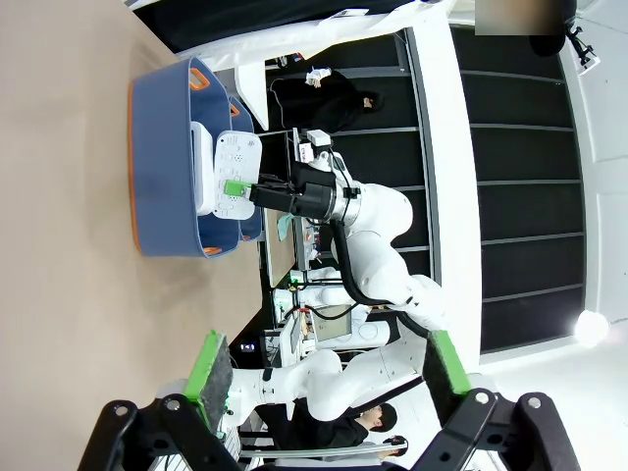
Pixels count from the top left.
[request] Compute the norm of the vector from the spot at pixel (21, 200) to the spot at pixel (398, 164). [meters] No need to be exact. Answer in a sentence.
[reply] The direct distance between the spot at pixel (21, 200) and the spot at pixel (398, 164) works out to 4.8 metres.
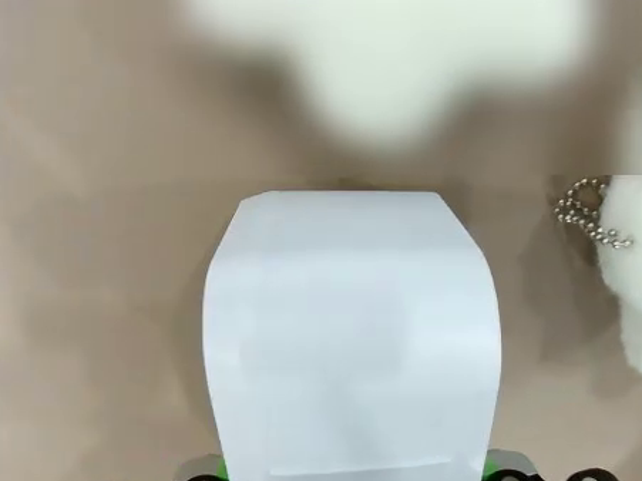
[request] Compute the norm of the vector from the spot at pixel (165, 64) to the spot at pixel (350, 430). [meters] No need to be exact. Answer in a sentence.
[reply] The direct distance between the spot at pixel (165, 64) and the spot at pixel (350, 430) works out to 0.1 metres.
